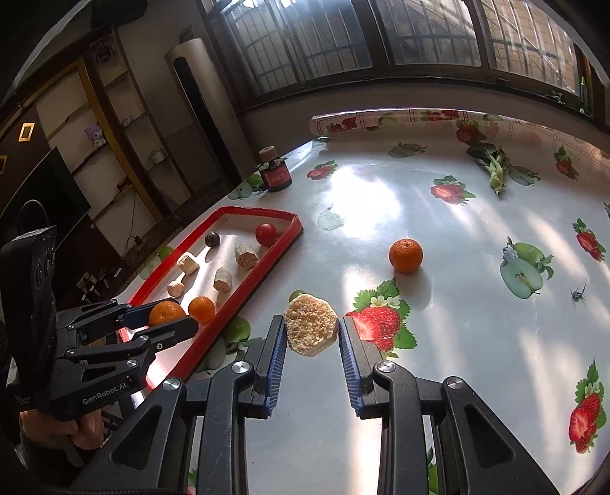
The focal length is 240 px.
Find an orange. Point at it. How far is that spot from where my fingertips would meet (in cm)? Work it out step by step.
Where the fingertips would meet: pixel (313, 327), depth ≈ 12.9 cm
Orange: pixel (405, 251), depth ≈ 22.4 cm
Ahead = object depth − fingertip depth = 22.4 − 12.9 = 9.5 cm
Right of the fingertips ≈ 9.4 cm
Down from the fingertips ≈ -4.7 cm
Distance = √(ahead² + right² + down²) = √(9.5² + 9.4² + (-4.7)²) = 14.2 cm
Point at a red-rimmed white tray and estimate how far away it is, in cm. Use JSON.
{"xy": [236, 224], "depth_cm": 41.7}
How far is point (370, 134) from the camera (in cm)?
53.0
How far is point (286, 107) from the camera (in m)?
1.530
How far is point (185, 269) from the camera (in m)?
0.339
